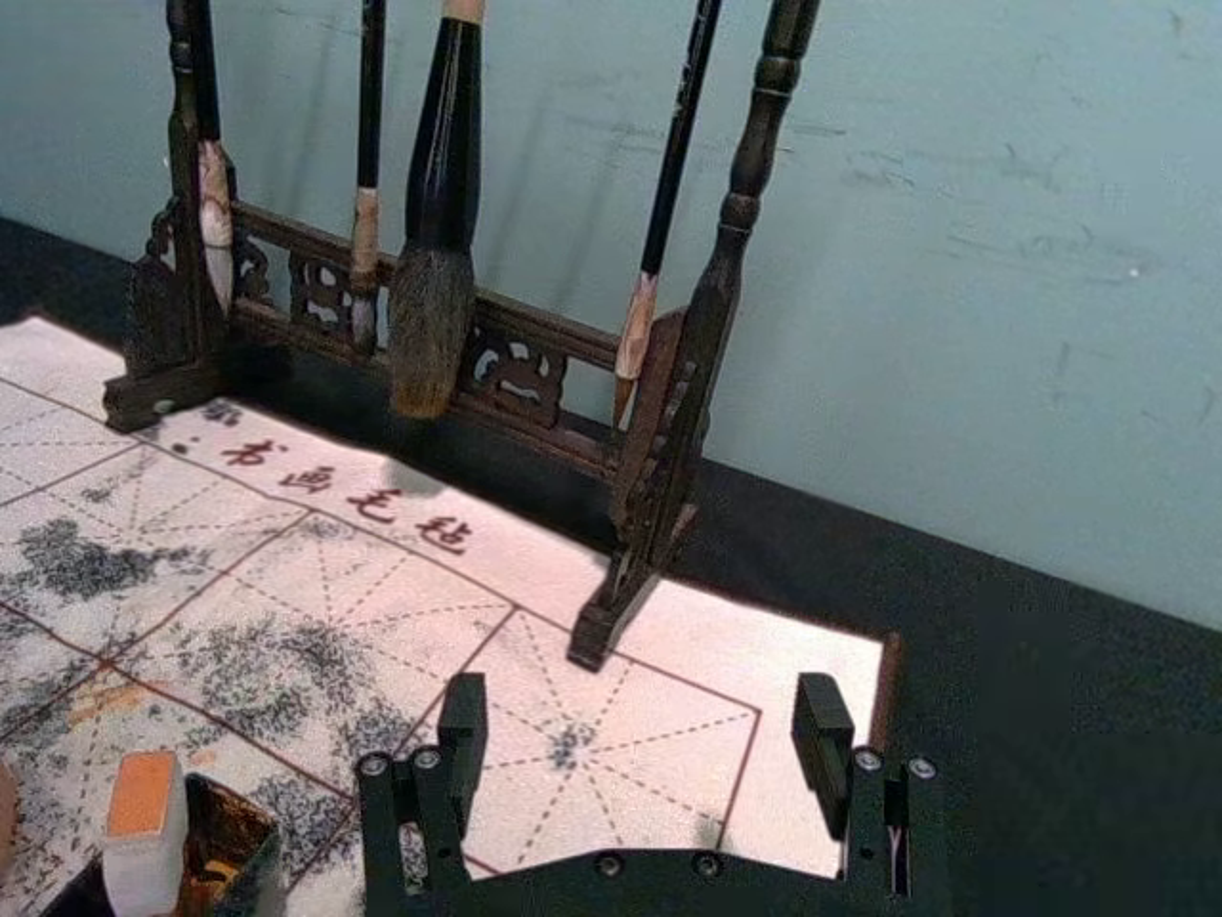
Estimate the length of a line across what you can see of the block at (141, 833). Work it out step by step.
Physical span ≈ 1.4 cm
Opposite edges: (106, 829), (183, 838)
Span in pixels = √((183 − 106)² + (838 − 829)²) = 78 px
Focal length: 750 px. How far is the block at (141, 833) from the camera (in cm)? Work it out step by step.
Depth = focal length × physical span ÷ span in pixels = 750 × 1.4 ÷ 78 = 13.5 cm
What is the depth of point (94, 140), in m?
0.497
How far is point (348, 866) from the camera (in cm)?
20.3
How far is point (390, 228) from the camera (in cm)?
44.4
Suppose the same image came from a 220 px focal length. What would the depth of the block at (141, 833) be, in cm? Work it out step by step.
Depth = focal length × physical span ÷ span in pixels = 220 × 1.4 ÷ 78 = 3.9 cm
